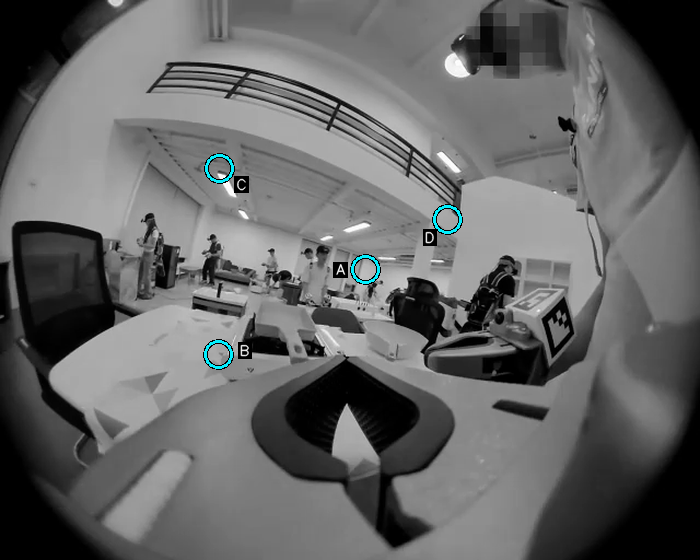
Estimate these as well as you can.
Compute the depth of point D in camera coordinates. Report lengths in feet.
around 9.2 ft
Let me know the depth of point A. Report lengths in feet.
around 17.8 ft
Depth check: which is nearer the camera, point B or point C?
point B
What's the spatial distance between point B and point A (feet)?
around 17.0 ft
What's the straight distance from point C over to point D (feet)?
around 15.3 ft
